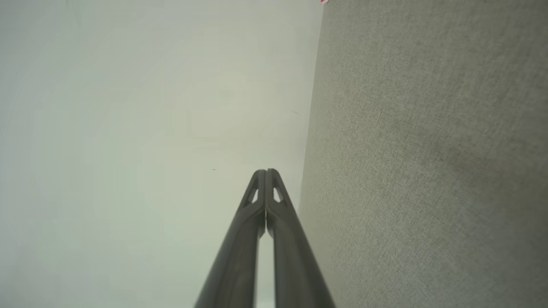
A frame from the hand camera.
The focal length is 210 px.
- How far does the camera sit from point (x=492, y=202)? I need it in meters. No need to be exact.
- 0.11 meters or so.
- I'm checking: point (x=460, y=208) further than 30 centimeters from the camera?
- No
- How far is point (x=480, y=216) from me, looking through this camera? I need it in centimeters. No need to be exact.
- It's about 12 centimeters away.
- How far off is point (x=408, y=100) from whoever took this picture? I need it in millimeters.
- It's about 170 millimeters away.
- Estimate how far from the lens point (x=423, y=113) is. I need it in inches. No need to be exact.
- The camera is 6 inches from point (x=423, y=113).
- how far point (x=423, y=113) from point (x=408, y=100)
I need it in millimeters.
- approx 20 millimeters
